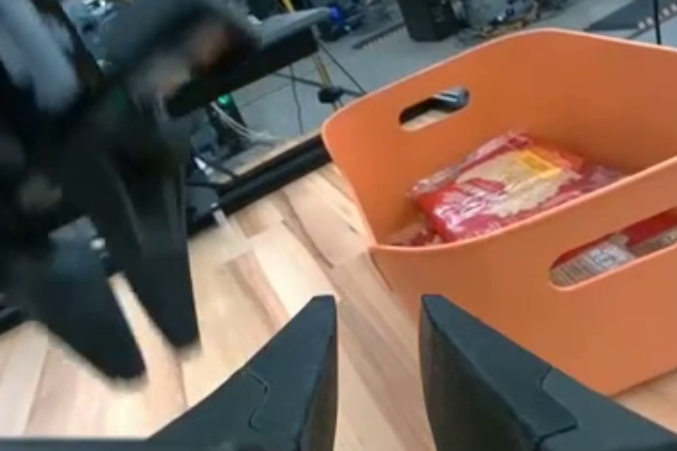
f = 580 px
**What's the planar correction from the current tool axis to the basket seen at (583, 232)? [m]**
right 0.085 metres / down 0.027 metres

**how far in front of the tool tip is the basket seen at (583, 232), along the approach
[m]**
0.106 metres

